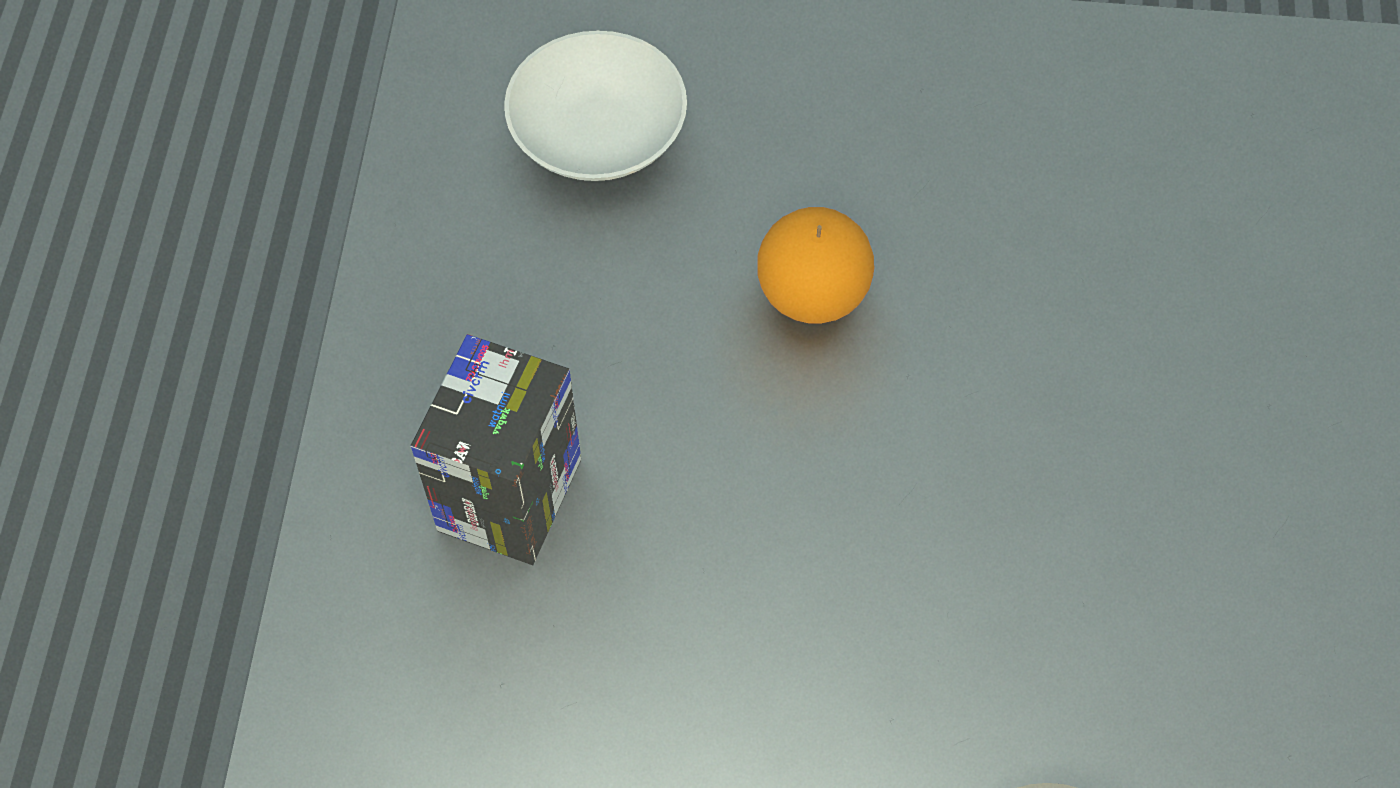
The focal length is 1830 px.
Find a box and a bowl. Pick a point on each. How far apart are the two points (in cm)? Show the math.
Box: pixel (498, 448), depth ≈ 101.2 cm
Bowl: pixel (595, 105), depth ≈ 126.5 cm
Difference across the image ≈ 23.2 cm
Depth difference = 126.5 - 101.2 = 25.3 cm
Straight-line distance = √(difference across the image² + depth difference²) = √(23.2² + 25.3²) = 34.3 cm
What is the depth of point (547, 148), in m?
1.24
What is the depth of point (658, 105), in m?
1.25
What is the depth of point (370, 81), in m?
2.08
